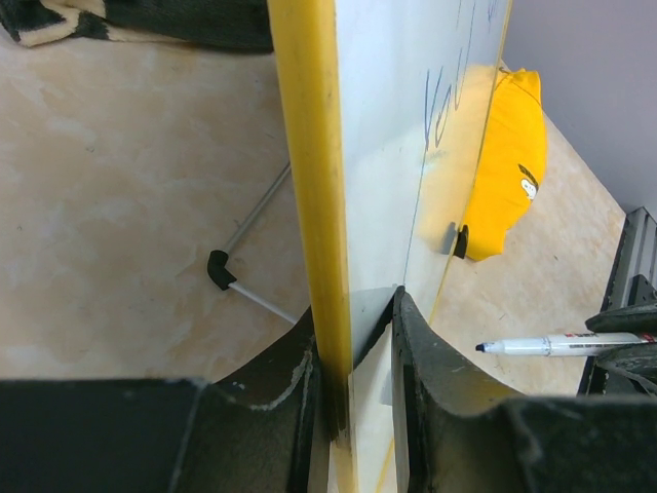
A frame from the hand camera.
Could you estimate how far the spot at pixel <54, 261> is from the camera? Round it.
24 cm
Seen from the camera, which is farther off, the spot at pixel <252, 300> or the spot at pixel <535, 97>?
The spot at pixel <535, 97>
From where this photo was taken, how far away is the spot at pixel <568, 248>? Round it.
54 cm
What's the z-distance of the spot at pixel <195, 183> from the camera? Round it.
30 cm
